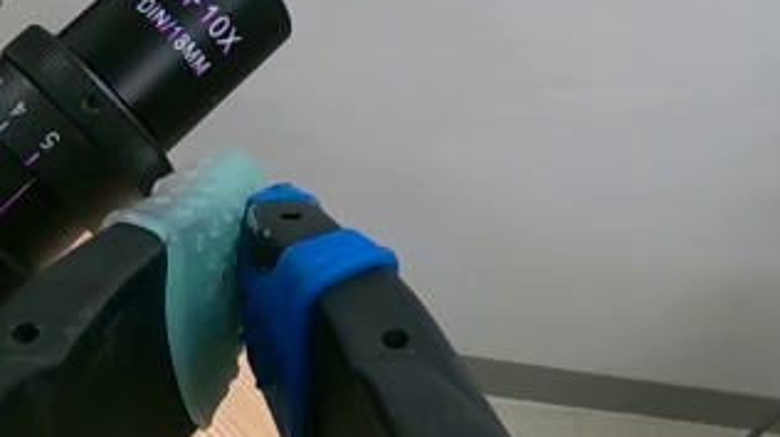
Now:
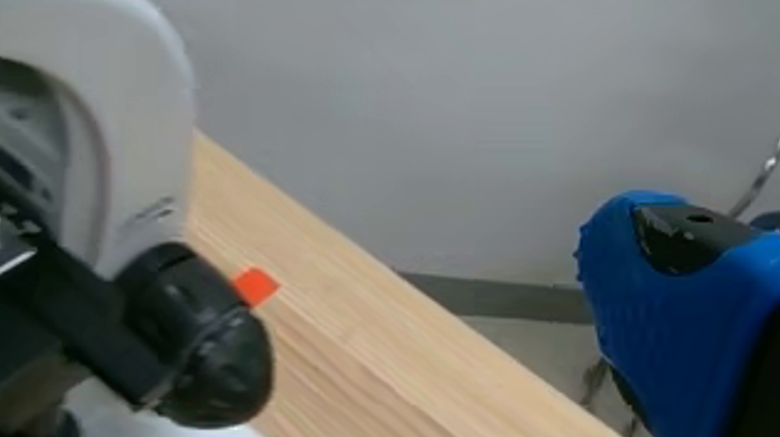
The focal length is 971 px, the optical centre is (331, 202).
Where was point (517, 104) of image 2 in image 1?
[632, 203]
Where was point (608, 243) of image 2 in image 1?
on the gripper
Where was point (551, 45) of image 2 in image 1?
[671, 145]
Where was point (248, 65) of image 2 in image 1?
[340, 158]
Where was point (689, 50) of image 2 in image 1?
out of view
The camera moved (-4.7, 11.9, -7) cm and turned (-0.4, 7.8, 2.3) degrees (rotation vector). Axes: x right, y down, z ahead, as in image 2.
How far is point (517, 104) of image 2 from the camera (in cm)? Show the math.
Match in image 1: (632, 203)
Lens distortion: small
Corrected for the turn = (632, 203) rotated by (0.4, -7.8, -2.3) degrees = (492, 187)
Disparity in y = 187 - 104 = 83 px
Pixels from centre = 187 - 202 = -15 px
Depth = (focal length × move down - pixels from centre × move ahead) / disparity = (971 × 11.9 - (-15) × (-7)) / 83 = (11554.9 - 105) / 83 = 11449.9 / 83 = 138.0 cm
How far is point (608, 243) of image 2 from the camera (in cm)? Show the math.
Match in image 1: it moves with the camera, so can't triangulate
Depth ≈ 11.5 cm
